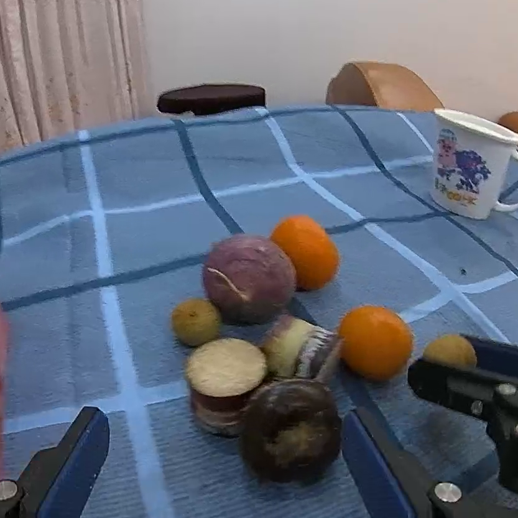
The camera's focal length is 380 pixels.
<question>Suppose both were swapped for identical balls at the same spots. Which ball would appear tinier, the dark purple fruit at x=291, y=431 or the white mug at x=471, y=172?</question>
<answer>the white mug</answer>
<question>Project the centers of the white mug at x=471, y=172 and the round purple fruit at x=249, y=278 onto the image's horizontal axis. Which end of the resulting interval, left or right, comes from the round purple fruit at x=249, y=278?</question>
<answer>left</answer>
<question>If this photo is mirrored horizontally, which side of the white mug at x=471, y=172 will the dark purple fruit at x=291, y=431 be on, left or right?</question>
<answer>right</answer>
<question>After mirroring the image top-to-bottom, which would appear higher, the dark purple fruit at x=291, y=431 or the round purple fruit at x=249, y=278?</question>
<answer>the dark purple fruit</answer>
